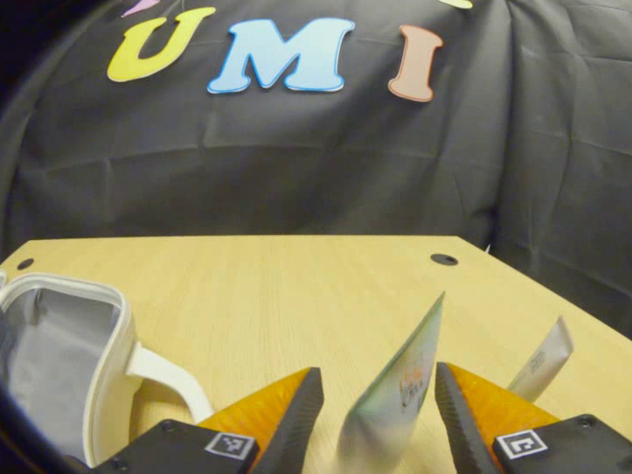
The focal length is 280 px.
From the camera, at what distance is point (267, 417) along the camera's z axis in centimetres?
8.2

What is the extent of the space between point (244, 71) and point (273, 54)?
103 mm

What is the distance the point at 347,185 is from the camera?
821 millimetres

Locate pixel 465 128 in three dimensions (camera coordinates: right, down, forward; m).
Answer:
(0.456, -0.411, 0.738)

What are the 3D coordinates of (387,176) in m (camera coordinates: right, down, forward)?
(0.210, -0.213, 0.809)

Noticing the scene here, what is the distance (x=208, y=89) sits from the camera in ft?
2.281

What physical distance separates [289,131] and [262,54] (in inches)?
12.40

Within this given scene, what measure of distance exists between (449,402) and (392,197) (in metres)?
0.799

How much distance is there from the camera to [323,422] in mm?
194

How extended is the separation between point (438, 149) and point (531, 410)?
0.868 m

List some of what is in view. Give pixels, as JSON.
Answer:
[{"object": "open suitcase", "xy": [57, 352]}, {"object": "upright tube", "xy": [392, 396]}]

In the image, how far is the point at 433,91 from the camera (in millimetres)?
704

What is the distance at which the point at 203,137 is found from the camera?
0.750 m

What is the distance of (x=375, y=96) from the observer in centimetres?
72.1

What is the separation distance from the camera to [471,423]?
64mm
